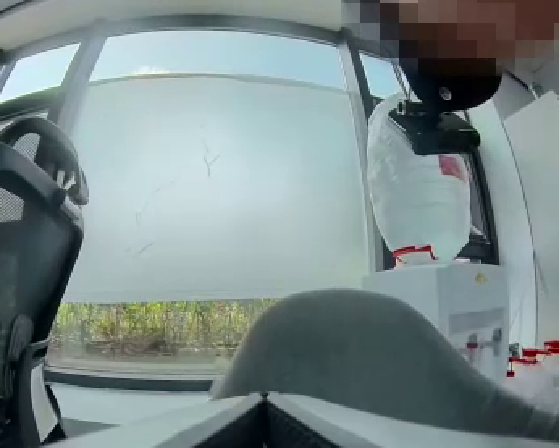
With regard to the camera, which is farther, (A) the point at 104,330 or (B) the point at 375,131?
(A) the point at 104,330

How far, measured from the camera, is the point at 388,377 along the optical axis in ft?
0.900

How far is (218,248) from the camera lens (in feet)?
3.474

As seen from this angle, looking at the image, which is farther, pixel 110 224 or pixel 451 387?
pixel 110 224

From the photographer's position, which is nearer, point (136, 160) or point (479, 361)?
point (479, 361)

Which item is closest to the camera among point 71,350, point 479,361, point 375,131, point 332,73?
point 479,361

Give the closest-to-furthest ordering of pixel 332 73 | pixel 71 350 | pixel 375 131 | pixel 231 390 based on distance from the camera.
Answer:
pixel 231 390
pixel 375 131
pixel 71 350
pixel 332 73

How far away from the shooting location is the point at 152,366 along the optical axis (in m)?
0.896

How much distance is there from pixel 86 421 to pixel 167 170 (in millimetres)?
1076

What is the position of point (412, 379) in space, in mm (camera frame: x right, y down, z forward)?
(189, 203, 270)

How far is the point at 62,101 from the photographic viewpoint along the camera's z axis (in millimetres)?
1016

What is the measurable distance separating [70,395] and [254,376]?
96.9 cm

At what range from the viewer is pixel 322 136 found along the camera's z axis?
132.2 cm

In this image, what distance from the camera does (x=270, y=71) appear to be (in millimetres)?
1382

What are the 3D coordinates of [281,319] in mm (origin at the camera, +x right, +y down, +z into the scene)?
(4, 122, 295)

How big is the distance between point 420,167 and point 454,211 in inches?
5.34

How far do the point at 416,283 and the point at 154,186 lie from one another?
1103mm

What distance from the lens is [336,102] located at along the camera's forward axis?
1.412 meters

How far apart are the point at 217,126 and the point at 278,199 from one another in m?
0.493

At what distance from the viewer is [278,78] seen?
4.518 ft

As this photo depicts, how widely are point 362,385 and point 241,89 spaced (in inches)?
56.92

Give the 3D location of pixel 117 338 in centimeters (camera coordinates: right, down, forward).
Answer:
(-74.8, 50.4, 89.0)

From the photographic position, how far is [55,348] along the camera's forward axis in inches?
31.78
